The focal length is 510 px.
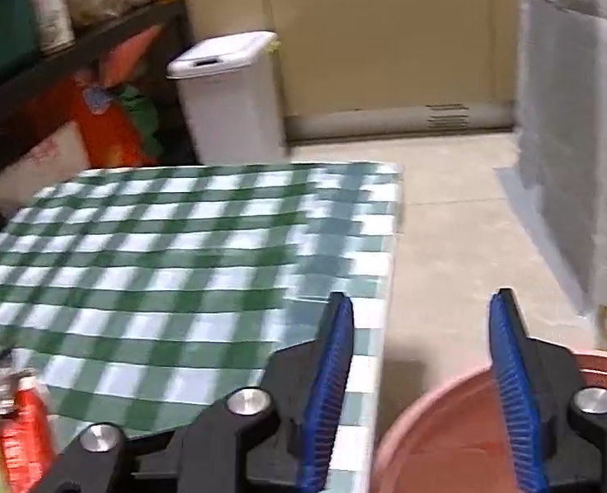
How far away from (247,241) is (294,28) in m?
0.88

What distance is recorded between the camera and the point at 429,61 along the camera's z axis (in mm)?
1176

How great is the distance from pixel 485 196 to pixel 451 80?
354mm

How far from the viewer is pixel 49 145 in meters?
0.78

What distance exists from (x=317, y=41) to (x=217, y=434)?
4.059ft

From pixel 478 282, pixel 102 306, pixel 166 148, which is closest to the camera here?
pixel 102 306

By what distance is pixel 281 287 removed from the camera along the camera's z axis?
0.41 meters

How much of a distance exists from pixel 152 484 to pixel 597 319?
719 mm

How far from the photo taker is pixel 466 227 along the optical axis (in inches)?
38.01

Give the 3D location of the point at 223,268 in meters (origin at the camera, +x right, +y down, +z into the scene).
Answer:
(-0.071, 0.020, 0.449)

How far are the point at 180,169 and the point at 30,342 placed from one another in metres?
0.31

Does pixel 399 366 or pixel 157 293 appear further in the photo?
pixel 399 366

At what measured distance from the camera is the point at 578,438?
70 millimetres

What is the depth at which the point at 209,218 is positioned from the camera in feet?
1.71

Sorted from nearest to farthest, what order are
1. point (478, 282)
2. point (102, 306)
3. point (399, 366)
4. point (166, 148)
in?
1. point (102, 306)
2. point (399, 366)
3. point (478, 282)
4. point (166, 148)

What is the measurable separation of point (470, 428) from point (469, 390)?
3.6cm

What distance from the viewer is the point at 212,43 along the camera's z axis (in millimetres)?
1137

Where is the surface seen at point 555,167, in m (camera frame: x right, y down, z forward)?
(0.430, -0.131, 0.784)

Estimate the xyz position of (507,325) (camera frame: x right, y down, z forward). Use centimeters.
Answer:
(4.3, 1.8, 10.2)

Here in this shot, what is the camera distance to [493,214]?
0.98 meters

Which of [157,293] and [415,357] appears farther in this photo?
[415,357]

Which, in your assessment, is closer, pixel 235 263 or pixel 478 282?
pixel 235 263

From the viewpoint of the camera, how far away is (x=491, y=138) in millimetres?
1245
